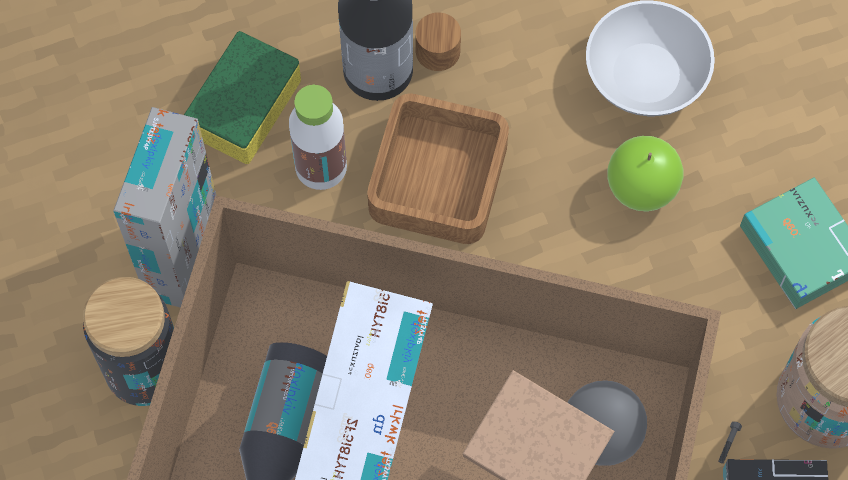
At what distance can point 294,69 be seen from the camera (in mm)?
1676

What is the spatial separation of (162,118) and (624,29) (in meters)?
0.44

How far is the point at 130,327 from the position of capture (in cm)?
148.4

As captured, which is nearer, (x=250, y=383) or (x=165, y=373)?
(x=165, y=373)

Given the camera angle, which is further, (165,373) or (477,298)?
(477,298)

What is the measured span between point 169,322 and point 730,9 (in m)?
0.58

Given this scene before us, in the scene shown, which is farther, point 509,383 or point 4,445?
point 4,445

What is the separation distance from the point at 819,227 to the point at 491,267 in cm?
29.8

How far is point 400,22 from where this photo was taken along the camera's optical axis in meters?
1.60

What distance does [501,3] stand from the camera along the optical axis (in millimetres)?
1741

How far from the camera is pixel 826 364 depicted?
1492mm

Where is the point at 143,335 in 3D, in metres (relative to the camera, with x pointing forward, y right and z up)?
(1.482, -0.210, -0.072)

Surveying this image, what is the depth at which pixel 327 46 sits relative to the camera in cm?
172.5

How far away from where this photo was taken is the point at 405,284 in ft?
5.23

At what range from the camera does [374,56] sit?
1.63 m

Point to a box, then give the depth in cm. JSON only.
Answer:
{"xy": [166, 202], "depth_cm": 146.6}

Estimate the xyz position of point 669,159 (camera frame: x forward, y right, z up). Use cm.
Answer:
(162.5, 20.2, 6.6)

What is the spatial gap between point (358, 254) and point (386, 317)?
8.8cm

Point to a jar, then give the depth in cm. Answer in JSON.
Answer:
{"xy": [128, 336], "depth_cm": 148.2}
